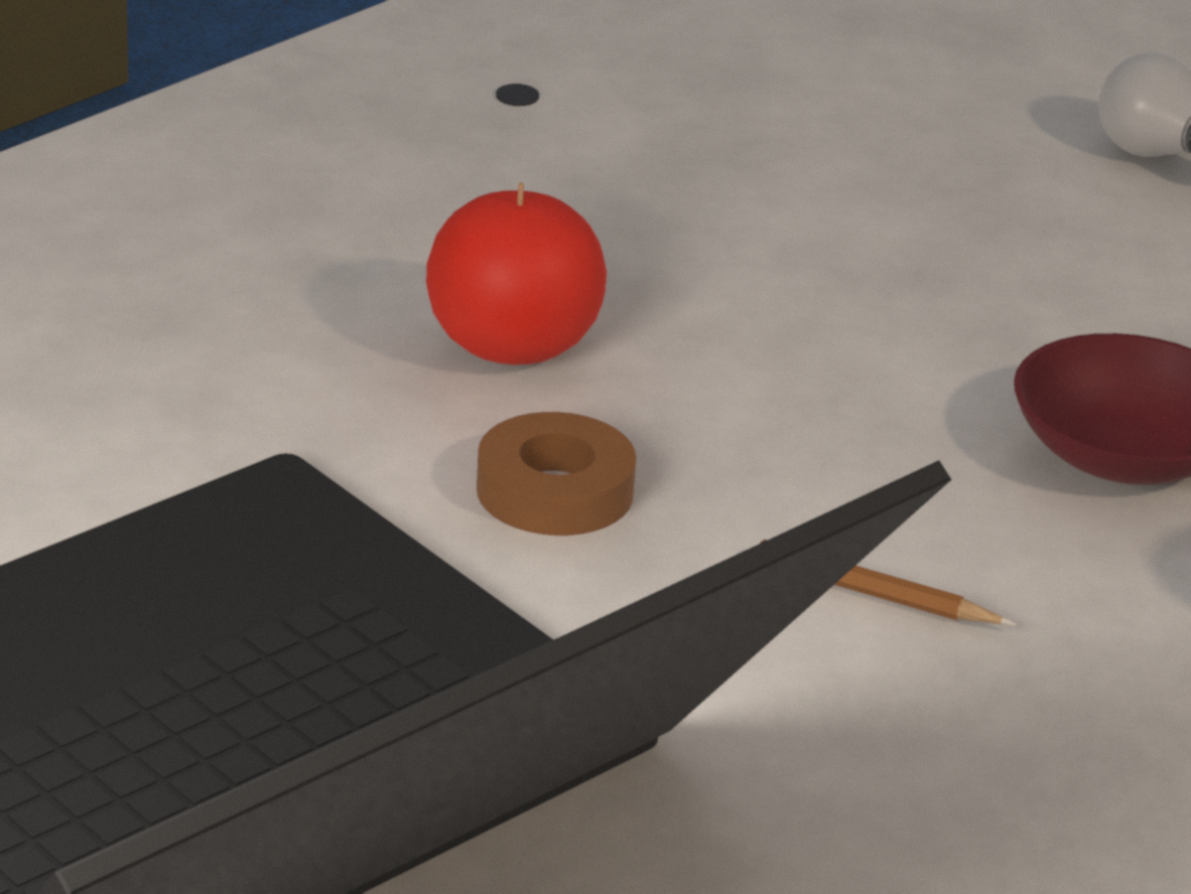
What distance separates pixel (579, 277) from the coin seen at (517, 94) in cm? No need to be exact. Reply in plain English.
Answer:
The distance from pixel (579, 277) to the coin seen at (517, 94) is 28 centimeters.
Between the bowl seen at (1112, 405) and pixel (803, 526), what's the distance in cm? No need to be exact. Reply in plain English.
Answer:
Between the bowl seen at (1112, 405) and pixel (803, 526), the distance is 46 centimeters.
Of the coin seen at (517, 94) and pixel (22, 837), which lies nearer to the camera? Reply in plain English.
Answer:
When the coin seen at (517, 94) and pixel (22, 837) are compared by distance to the camera, the closer is pixel (22, 837).
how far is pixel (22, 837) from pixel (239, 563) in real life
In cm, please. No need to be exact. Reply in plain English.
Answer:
A straight line from pixel (239, 563) to pixel (22, 837) would be 19 centimeters long.
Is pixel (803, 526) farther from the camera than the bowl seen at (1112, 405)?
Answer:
nope
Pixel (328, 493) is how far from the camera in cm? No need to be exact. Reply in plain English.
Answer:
The camera depth at pixel (328, 493) is 145 centimeters.
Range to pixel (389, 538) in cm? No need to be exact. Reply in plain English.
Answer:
Pixel (389, 538) is at a depth of 142 centimeters.
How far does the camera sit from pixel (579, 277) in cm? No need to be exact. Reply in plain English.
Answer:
Pixel (579, 277) appears at a camera distance of 153 centimeters.
